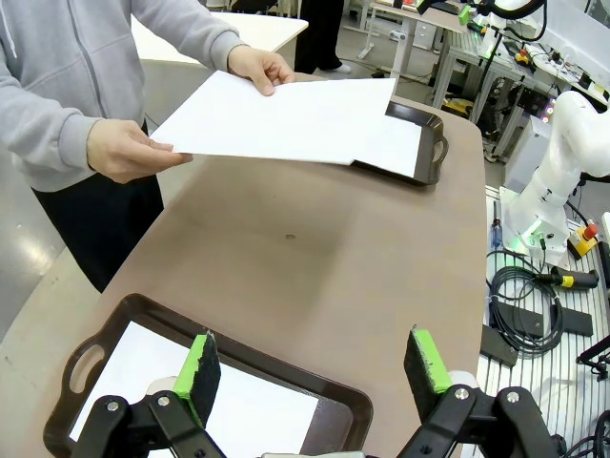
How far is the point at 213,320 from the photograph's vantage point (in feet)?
1.599

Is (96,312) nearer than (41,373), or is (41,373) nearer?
(96,312)

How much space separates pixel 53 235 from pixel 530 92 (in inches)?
117.67

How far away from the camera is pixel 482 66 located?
172.7 centimetres

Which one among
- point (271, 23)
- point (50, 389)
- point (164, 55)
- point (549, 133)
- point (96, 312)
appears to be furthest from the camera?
point (549, 133)

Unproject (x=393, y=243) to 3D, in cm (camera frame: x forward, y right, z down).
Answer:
(59.5, 16.0, 1.8)

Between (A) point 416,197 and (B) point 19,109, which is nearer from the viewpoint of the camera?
(B) point 19,109

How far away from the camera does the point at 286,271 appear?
1.793 feet

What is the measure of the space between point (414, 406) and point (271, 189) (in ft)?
1.495

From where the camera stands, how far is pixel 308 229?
601 millimetres

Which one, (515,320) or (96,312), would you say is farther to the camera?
(515,320)

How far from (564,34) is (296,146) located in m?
2.302

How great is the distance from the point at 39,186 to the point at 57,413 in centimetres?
42.7

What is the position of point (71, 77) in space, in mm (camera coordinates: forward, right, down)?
(429, -373, -252)

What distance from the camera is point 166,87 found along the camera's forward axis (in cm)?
213.5

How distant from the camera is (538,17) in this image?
151.8 cm

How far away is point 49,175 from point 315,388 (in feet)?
1.950

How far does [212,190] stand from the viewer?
0.645 metres

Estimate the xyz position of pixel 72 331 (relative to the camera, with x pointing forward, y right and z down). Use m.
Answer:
(1.285, -1.048, 0.448)

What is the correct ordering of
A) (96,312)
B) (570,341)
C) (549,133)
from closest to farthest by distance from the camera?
(96,312), (570,341), (549,133)

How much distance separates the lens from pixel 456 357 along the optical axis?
470mm

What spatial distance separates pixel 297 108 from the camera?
1.421 feet

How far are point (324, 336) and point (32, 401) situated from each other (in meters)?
1.471
